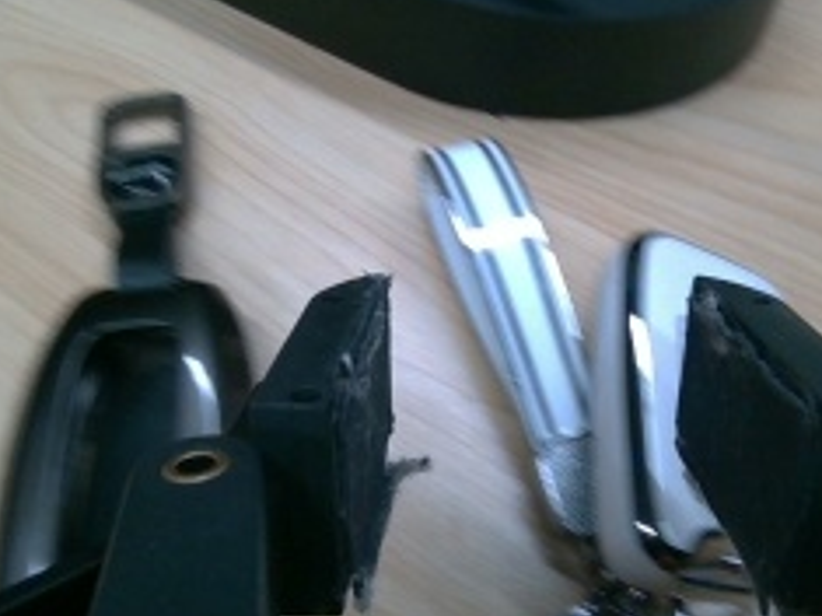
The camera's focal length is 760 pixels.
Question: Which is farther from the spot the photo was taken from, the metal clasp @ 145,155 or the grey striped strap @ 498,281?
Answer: the metal clasp

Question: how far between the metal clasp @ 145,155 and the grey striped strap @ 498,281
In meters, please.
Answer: about 0.089 m

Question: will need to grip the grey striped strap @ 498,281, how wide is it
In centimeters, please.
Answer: about 1.8 cm

